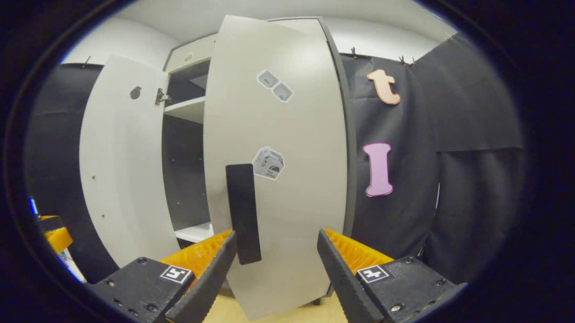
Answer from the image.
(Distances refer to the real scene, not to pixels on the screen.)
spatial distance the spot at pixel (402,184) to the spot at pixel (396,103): 51.9 cm.
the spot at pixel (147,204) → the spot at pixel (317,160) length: 44.0 cm.
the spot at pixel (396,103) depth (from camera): 76.7 cm.
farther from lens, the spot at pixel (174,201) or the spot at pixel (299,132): The spot at pixel (174,201).
